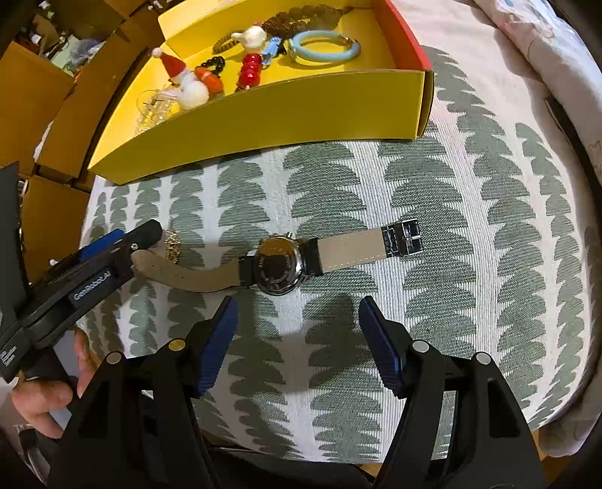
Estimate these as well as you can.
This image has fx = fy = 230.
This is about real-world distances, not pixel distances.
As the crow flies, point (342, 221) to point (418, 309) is 7 centimetres.
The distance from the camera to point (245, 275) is 15 centimetres.
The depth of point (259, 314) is 15 centimetres.
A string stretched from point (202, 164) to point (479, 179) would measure 22 centimetres.
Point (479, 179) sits 11 centimetres from the camera.
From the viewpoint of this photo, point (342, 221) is 14 centimetres away.
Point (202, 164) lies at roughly 19 centimetres from the camera.
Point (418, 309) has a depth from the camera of 12 centimetres.
